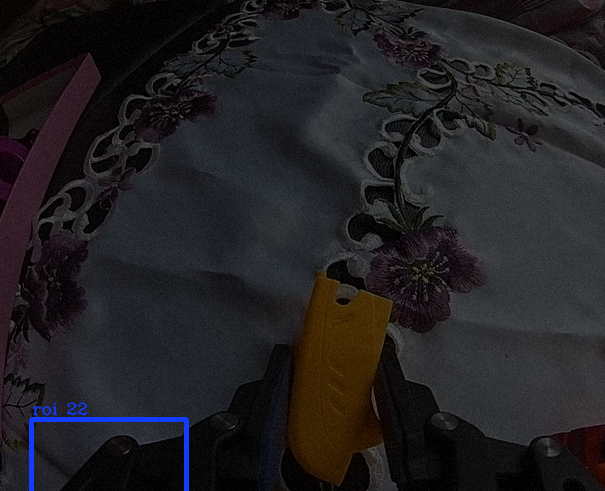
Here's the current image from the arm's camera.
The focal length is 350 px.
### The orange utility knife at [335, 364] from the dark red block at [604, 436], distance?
4.2 inches

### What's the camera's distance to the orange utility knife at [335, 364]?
4.2 inches

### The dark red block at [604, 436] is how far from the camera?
3.0 inches

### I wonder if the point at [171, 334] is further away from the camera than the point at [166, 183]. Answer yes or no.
no

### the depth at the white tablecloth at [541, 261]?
6.2 inches

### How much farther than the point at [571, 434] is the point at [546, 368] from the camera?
1.6 inches

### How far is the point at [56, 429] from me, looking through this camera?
4.6 inches

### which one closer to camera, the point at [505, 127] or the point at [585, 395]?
the point at [585, 395]

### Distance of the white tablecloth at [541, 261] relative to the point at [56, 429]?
10.1 inches

